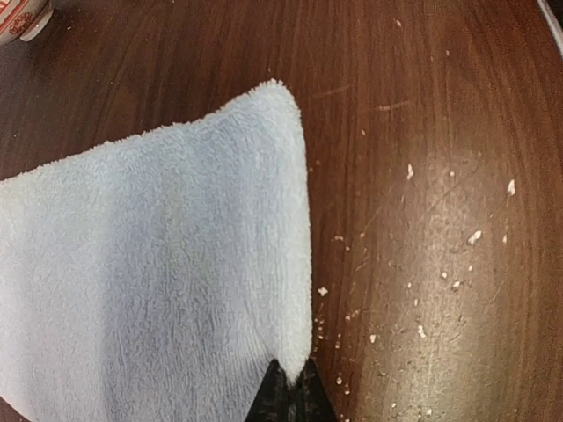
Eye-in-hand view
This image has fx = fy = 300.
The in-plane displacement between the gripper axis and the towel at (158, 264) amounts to 5.8 cm to the left and 2.0 cm up.
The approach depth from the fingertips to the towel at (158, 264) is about 3.7 cm.
